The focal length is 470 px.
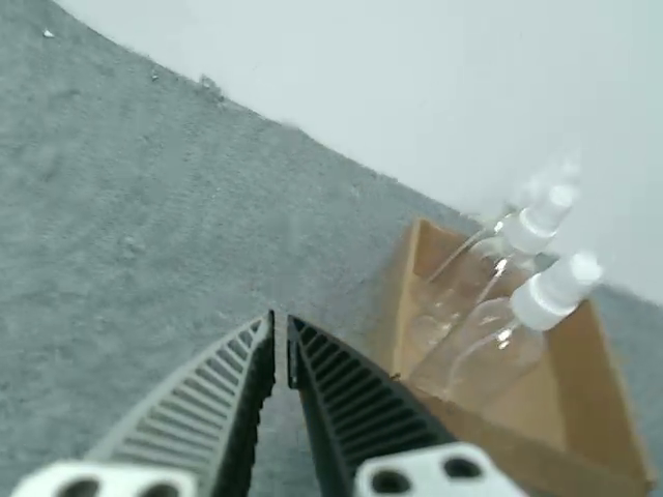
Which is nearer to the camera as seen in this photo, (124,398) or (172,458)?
(172,458)

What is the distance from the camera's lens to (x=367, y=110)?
47.5 centimetres

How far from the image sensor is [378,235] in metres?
0.414

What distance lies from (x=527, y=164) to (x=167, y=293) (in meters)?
0.366

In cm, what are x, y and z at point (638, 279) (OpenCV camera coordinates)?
(33.5, 3.0, 51.0)

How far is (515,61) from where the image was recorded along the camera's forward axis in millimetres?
418

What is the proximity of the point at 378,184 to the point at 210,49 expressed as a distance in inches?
8.65

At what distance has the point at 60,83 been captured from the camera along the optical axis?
15.82 inches

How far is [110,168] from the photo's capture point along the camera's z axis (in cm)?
35.1

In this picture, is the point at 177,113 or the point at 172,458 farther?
the point at 177,113

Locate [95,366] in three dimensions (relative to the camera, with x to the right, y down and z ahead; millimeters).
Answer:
(-122, 59, 242)

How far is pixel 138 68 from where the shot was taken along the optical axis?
1.523ft

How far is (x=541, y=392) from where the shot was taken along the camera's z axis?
345 mm

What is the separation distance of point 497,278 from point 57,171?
307 millimetres

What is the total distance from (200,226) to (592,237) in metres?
0.404

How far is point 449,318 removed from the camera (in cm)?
36.3

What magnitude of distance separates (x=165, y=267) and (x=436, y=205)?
0.295 m

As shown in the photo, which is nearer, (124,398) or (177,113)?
(124,398)

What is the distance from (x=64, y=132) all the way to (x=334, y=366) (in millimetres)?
350

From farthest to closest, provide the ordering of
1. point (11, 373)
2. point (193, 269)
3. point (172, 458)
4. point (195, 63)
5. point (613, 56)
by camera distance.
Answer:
point (195, 63) → point (613, 56) → point (193, 269) → point (11, 373) → point (172, 458)

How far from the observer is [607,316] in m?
0.458

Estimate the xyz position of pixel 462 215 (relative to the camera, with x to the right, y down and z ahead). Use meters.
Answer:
(0.139, -0.037, 0.496)

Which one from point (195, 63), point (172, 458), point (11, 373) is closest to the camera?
point (172, 458)
